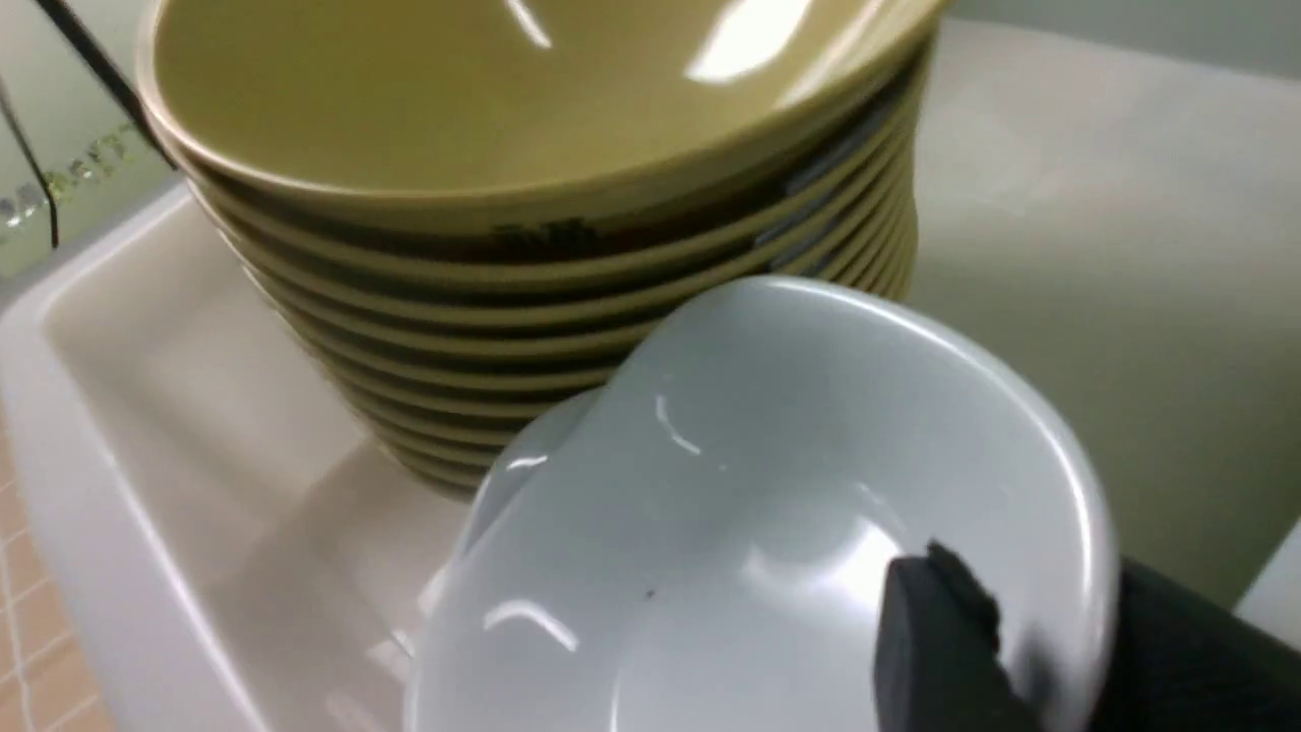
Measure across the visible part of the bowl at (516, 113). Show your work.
Real size ≈ 17.8 cm
Opposite edges: (155, 117), (843, 117)
Apparent size = 843 - 155 = 688 px
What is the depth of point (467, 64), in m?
0.367
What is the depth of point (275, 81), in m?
0.314
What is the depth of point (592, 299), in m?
0.229
